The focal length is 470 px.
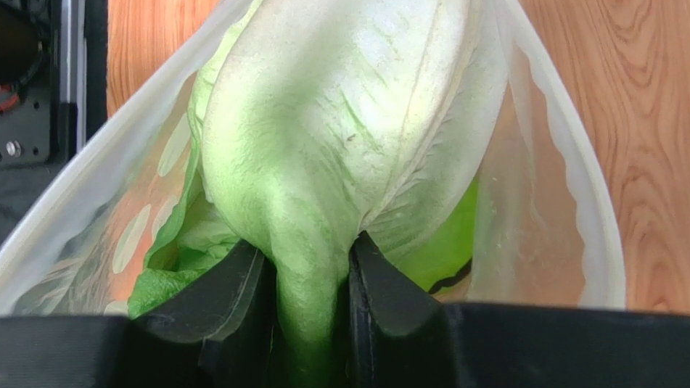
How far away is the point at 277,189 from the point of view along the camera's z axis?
100 mm

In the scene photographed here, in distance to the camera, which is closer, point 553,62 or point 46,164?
point 553,62

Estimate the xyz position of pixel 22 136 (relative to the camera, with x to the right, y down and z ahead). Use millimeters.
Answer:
(-275, -49, 373)

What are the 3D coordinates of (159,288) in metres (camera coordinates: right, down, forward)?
(-0.054, 0.027, 0.132)

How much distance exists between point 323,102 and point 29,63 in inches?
14.70

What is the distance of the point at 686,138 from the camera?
0.285 m

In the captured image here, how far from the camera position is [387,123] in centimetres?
11.2

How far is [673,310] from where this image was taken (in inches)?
10.98

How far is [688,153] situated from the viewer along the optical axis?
0.284 metres

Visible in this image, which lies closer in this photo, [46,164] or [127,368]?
[127,368]

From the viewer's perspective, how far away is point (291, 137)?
0.104 meters

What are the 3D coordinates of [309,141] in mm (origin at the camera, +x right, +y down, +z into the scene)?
(-8, -12, 106)

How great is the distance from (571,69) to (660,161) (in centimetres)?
7.3

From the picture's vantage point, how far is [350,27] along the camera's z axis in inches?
4.34

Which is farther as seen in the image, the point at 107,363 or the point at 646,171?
the point at 646,171

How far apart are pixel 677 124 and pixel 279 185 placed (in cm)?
28.0

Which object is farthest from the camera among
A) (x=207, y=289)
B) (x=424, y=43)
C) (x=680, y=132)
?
(x=680, y=132)

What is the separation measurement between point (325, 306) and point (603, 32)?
28.5cm

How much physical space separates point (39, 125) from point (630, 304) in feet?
1.464

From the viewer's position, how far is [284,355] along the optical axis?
101mm

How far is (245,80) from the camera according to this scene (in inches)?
4.02

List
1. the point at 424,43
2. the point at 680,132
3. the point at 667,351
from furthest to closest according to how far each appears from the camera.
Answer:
the point at 680,132
the point at 424,43
the point at 667,351

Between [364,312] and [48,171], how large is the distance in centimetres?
38.8
